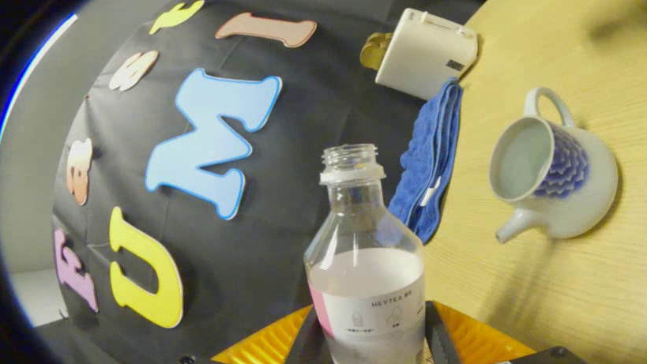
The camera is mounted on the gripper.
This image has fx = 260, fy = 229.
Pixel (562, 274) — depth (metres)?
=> 0.097 m
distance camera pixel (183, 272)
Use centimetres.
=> 49.6 cm
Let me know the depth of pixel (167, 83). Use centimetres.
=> 55.4 cm
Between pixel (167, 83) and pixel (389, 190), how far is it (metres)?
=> 0.668 m
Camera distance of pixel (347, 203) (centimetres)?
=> 10.8 cm
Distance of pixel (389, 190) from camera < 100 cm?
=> Yes
